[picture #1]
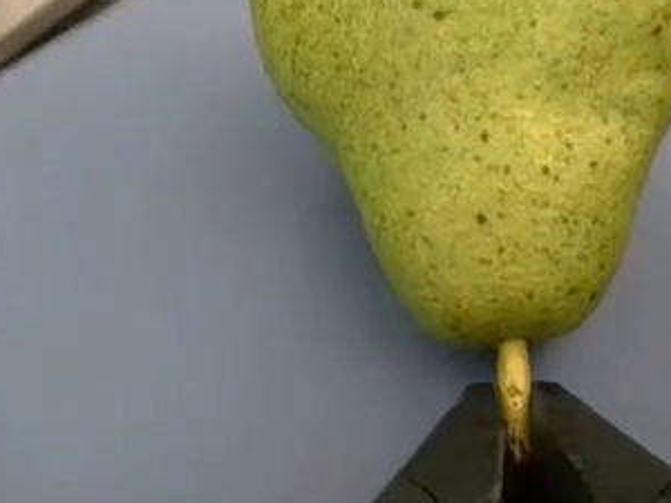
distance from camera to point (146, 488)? Point (146, 488) sits about 10.5 centimeters away.
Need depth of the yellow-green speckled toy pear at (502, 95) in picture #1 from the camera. Close to 9.4 centimeters.
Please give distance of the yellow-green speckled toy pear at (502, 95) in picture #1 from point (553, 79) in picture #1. Just about 0.7 centimeters.
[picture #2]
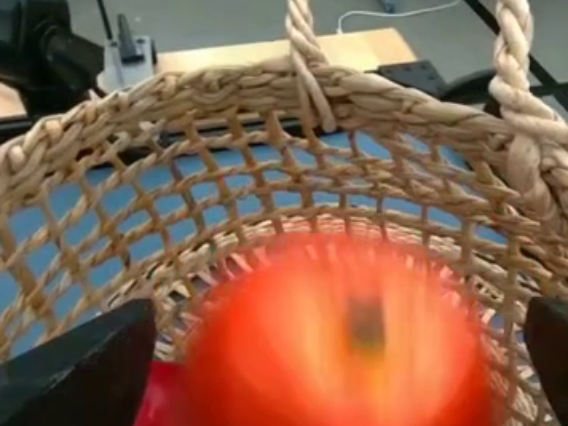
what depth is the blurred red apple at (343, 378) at I'd estimate 10.6 centimeters.
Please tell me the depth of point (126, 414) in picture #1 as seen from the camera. Looks like 11.3 centimeters.
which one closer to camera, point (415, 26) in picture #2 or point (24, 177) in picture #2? Looks like point (24, 177) in picture #2.
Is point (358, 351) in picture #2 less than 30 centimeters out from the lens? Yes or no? Yes.
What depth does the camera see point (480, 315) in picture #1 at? It's 10.0 centimeters away.
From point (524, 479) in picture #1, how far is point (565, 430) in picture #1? Roughly 1.4 centimeters in a straight line.
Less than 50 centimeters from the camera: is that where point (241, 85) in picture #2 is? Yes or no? Yes.
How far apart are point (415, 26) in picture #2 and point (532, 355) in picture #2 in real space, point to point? Roughly 239.6 centimeters in a straight line.
